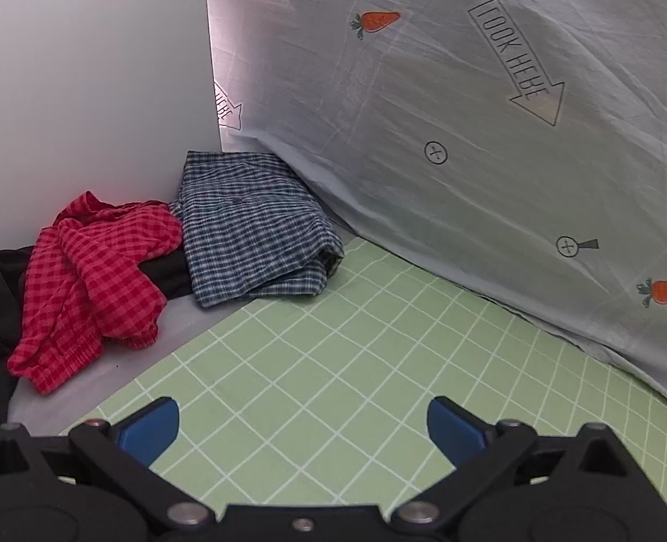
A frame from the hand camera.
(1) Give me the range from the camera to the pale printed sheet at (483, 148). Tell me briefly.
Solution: 0.411 metres from the camera.
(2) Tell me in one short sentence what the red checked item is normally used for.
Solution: It looks like a garment, which is normally worn as clothing.
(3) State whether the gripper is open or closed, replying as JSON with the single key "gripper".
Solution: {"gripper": "open"}
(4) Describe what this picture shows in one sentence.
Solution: A gripper with blue pads faces a green gridded surface, with red and blue checked fabric items and some black fabric on the left and a pale printed sheet hanging behind.
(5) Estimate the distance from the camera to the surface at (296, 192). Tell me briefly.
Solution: Around 0.560 metres.
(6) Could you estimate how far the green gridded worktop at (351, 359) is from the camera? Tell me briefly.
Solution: Maybe 0.398 metres.
